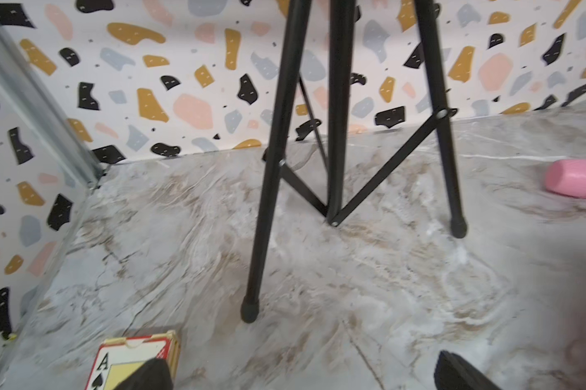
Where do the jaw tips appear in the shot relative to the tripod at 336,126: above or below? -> below
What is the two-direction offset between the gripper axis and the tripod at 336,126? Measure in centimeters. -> 2.7 centimeters right / 4.2 centimeters up
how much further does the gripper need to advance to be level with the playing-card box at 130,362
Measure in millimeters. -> 92 millimeters
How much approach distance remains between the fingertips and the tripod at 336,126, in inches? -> 6.9 inches
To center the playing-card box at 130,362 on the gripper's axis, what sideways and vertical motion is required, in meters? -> 0.146 meters left / 0.123 meters down
